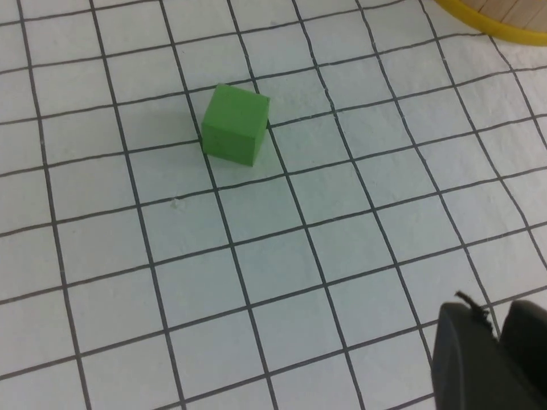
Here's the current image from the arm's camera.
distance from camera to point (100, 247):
332 mm
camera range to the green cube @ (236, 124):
331 mm
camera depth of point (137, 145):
357 mm
